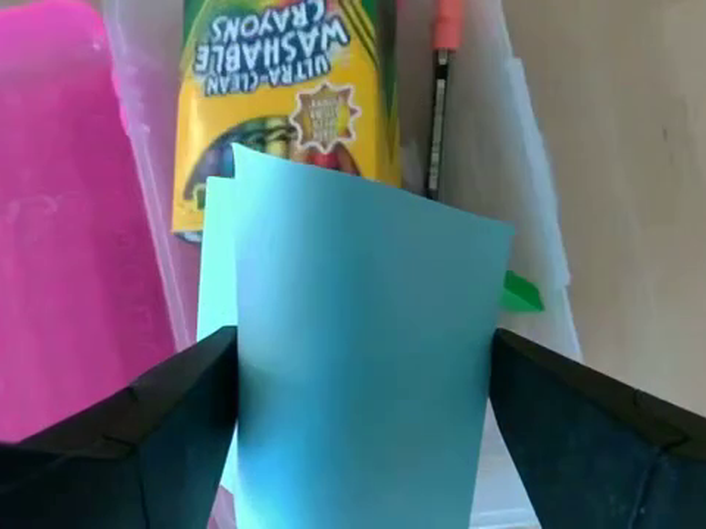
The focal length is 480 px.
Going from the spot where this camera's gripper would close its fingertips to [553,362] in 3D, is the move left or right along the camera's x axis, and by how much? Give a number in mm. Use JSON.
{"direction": "right", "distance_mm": 32}

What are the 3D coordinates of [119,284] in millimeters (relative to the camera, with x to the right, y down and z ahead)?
(-99, 8, 196)

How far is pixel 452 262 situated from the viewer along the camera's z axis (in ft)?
0.306

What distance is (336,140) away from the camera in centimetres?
13.9

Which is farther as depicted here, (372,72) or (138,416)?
(372,72)

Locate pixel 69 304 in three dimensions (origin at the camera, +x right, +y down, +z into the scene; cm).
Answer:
(-12.2, 1.7, 19.8)

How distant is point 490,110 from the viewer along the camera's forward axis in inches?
7.09

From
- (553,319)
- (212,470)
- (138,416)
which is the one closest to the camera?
(138,416)

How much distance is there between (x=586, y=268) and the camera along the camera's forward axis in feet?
0.583

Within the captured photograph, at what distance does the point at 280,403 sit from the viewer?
0.091m

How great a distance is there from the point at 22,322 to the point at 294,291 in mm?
171

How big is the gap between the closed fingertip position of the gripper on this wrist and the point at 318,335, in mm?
25

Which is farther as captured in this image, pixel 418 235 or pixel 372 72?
pixel 372 72

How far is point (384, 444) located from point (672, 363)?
136mm

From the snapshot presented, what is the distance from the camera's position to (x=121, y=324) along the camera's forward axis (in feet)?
0.644

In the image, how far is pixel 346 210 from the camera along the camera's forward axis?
8.8 cm

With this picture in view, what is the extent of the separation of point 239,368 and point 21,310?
156mm

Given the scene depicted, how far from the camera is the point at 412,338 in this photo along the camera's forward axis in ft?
0.301

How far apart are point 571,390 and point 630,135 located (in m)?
0.135

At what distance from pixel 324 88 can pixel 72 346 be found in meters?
0.153

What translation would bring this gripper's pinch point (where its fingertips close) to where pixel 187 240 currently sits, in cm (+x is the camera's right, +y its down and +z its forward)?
(-6.0, -2.8, 4.6)

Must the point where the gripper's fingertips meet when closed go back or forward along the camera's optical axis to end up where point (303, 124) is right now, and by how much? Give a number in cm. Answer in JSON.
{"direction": "forward", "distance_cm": 3.1}

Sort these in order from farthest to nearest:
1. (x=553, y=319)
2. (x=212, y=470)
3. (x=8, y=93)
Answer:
1. (x=8, y=93)
2. (x=553, y=319)
3. (x=212, y=470)

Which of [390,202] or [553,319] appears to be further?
[553,319]

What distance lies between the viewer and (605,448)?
0.228 ft

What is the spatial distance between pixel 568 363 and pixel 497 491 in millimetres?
92

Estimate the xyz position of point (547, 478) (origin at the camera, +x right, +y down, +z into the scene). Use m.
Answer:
(0.034, 0.037, 0.083)
